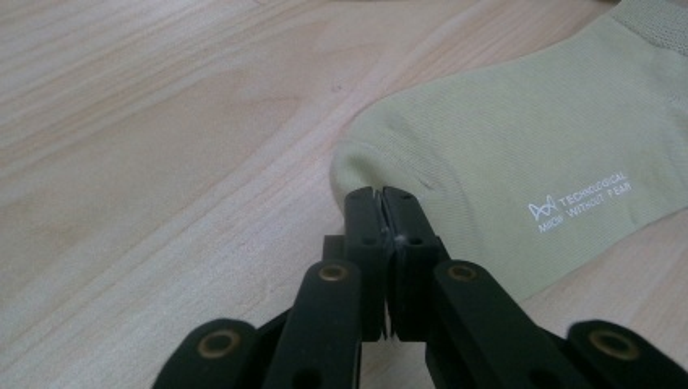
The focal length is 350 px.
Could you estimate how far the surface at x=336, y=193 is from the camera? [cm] 11.7 cm
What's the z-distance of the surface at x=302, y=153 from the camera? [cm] 12.0 cm
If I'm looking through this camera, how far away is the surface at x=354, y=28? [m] 0.139 m
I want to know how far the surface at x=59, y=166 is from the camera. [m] 0.108 m
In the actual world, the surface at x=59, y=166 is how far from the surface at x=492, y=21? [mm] 171 mm
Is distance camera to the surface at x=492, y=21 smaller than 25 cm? yes
